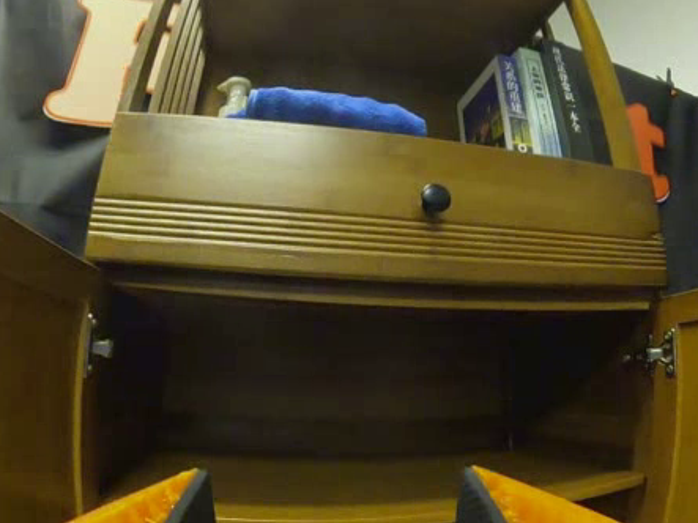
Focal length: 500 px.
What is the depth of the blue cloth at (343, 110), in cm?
48.5
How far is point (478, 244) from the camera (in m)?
0.415
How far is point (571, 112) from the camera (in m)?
0.602
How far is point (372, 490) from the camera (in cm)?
47.3
